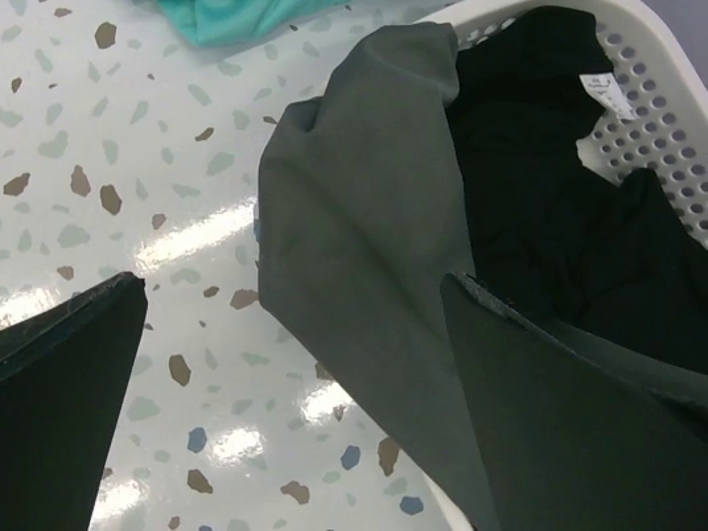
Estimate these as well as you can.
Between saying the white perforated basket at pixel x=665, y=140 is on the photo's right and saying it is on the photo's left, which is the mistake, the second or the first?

the second

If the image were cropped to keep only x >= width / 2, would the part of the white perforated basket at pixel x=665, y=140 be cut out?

no

